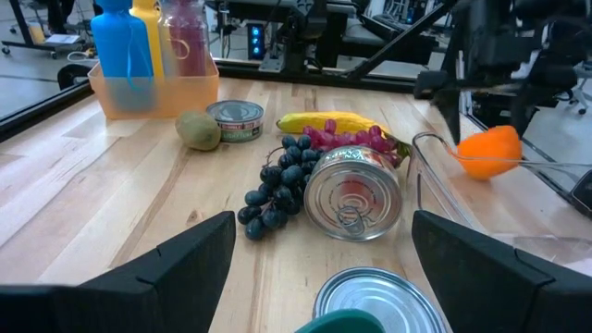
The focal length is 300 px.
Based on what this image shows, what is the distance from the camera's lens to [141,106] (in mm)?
466

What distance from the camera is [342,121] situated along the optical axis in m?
0.457

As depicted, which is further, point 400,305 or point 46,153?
point 46,153

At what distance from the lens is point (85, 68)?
1.846 feet

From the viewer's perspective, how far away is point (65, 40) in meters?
3.540

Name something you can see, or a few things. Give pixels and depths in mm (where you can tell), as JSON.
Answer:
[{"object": "kiwi", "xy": [199, 130], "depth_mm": 385}, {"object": "banana", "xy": [310, 120]}, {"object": "tipped can", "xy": [351, 193], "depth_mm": 249}]

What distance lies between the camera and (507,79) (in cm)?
38.0

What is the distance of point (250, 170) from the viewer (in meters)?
0.375

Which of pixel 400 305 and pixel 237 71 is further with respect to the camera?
pixel 237 71

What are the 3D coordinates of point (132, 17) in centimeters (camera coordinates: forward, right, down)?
(43.2, -24.2, -22.3)

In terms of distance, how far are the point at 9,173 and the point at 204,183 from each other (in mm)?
215

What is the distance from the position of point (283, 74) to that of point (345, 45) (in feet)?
1.398

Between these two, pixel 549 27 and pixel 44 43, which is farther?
pixel 44 43

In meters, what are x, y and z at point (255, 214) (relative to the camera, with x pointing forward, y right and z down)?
(0.282, -0.040, 0.041)

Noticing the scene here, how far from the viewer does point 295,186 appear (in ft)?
1.002

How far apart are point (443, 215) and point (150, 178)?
33.0cm

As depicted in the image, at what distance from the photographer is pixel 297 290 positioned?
23.6 cm

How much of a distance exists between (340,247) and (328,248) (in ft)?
0.037
